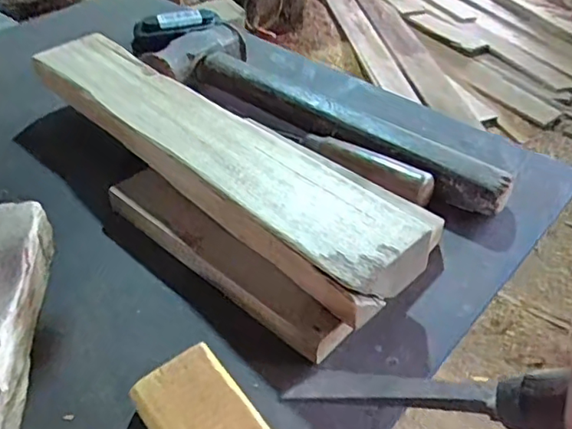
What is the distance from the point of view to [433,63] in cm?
211.8

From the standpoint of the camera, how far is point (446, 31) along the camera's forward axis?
232.4cm

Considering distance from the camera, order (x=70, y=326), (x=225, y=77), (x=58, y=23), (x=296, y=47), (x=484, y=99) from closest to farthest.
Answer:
1. (x=70, y=326)
2. (x=225, y=77)
3. (x=58, y=23)
4. (x=484, y=99)
5. (x=296, y=47)

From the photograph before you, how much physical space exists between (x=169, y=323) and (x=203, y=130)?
0.487ft

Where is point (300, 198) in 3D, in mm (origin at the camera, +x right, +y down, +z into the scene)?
(9, -10, 362)

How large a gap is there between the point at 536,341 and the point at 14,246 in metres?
1.206

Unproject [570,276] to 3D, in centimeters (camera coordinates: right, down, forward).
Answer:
(71.8, 15.6, 141.0)

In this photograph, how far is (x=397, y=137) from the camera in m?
0.463

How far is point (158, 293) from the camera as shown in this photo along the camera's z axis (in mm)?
381

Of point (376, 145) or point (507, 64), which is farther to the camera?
point (507, 64)

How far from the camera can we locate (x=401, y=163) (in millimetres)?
437

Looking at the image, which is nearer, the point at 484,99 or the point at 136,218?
the point at 136,218

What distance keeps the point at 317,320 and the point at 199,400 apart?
3.33 inches

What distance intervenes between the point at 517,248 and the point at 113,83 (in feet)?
1.155

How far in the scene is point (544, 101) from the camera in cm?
198.1

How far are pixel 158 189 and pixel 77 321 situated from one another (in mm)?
114

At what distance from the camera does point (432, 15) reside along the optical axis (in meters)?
2.335

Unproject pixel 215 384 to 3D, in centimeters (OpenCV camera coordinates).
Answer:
(-3.9, 9.3, 30.5)

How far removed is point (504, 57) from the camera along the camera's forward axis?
2180 mm

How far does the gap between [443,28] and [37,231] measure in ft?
7.421

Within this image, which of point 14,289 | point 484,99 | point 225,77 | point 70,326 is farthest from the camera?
point 484,99

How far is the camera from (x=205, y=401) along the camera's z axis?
298mm

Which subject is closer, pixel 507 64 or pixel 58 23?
pixel 58 23
